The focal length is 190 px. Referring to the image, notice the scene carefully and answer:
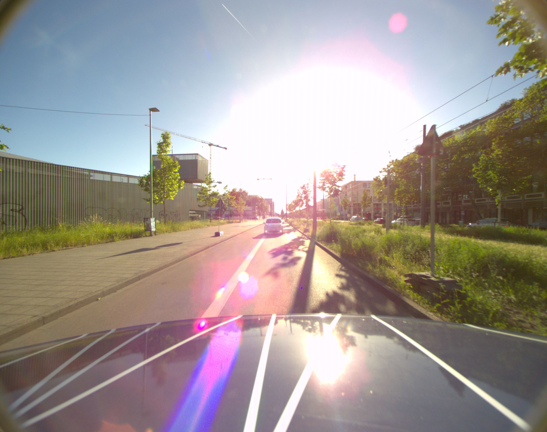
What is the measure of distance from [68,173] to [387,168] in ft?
195

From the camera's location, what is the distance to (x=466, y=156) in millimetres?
33609

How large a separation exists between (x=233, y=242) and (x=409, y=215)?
6492cm

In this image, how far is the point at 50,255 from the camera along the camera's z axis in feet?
24.7

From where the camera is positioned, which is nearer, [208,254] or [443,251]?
[443,251]

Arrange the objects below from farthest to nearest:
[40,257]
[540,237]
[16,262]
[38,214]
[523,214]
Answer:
[523,214]
[38,214]
[540,237]
[40,257]
[16,262]

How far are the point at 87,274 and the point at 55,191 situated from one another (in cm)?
1566

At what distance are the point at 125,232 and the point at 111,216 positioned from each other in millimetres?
10323

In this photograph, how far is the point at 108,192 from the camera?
19.1 meters

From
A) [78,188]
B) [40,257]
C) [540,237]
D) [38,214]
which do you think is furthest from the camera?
[78,188]

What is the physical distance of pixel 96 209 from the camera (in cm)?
1795

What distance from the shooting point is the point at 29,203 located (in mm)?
13377

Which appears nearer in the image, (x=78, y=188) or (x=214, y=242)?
(x=214, y=242)

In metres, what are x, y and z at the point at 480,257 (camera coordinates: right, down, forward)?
(5.08, 0.97, 4.74)

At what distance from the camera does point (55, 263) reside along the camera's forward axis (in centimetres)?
646

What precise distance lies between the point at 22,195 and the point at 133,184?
9.24m

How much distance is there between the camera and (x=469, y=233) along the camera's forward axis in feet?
41.0

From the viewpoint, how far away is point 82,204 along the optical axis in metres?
16.7

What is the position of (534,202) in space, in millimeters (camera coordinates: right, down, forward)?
(40049, -2370, 29652)

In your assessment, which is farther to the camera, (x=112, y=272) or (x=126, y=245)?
(x=126, y=245)

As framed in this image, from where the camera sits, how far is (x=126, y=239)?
1168 centimetres

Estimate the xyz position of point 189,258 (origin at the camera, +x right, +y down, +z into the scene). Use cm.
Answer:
(-343, 164, 779)

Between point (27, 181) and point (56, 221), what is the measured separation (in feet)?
10.6
